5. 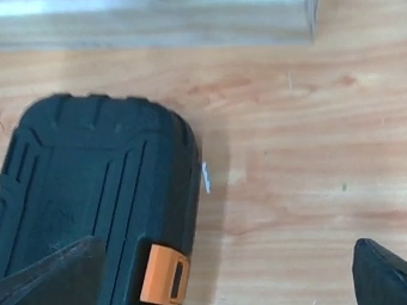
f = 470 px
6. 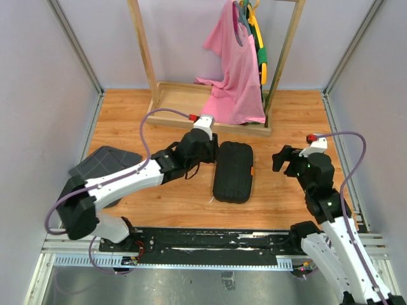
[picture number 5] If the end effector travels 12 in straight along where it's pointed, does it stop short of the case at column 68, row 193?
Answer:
No.
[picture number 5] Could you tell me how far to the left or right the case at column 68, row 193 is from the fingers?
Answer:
4.5 in left.
